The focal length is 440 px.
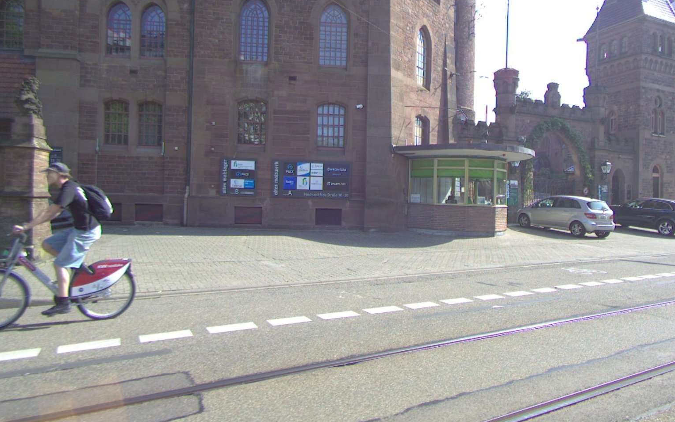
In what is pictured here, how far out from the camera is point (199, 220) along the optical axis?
16303 millimetres

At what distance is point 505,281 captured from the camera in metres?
8.05

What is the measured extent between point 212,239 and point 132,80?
302 inches

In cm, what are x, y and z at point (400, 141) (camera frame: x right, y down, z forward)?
(250, -261, 1694)

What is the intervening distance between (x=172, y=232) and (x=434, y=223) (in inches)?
356

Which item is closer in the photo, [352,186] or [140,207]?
[140,207]

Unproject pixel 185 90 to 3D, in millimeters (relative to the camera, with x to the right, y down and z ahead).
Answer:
(-5638, -4325, 16300)

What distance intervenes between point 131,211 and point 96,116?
1297 cm

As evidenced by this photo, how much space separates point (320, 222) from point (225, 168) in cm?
400

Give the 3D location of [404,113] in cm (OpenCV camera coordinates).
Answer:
(278, -385, 1777)

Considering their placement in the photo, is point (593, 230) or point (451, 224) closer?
point (451, 224)

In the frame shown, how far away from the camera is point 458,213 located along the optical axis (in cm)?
1581

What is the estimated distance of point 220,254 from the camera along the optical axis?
10.4 m

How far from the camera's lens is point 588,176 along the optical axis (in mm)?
23915

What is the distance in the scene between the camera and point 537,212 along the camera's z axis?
1925 cm

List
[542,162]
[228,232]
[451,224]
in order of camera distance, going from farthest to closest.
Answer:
[542,162] → [451,224] → [228,232]

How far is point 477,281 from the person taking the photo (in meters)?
8.04

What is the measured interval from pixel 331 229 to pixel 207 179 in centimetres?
493

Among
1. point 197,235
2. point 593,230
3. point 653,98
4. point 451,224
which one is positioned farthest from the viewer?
point 653,98

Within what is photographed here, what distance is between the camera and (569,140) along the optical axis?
2362 centimetres

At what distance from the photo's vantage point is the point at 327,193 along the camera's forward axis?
1656 centimetres

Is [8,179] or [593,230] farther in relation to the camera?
[593,230]

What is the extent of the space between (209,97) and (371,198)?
694cm
